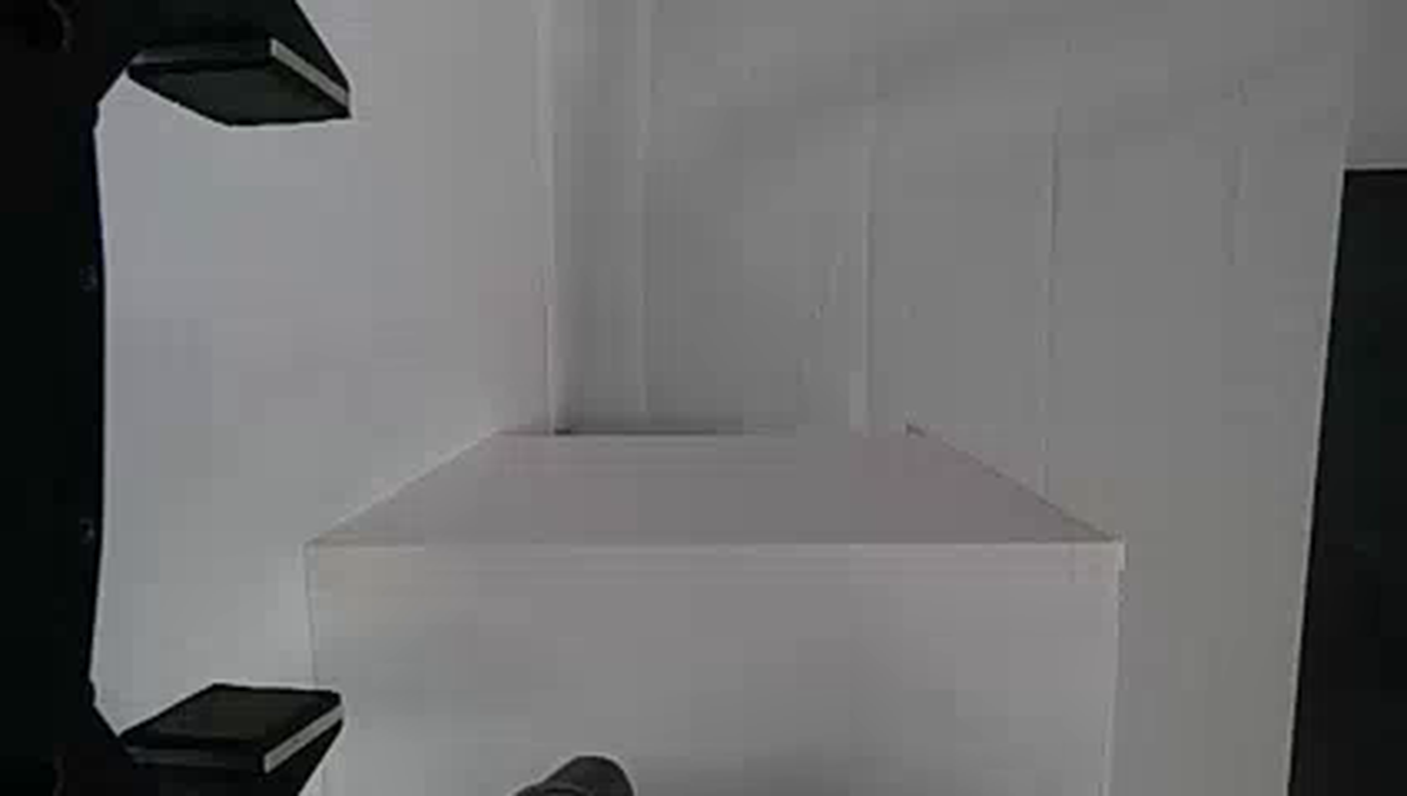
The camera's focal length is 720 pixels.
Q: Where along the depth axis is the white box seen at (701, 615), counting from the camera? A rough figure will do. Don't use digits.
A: thirty-five centimetres
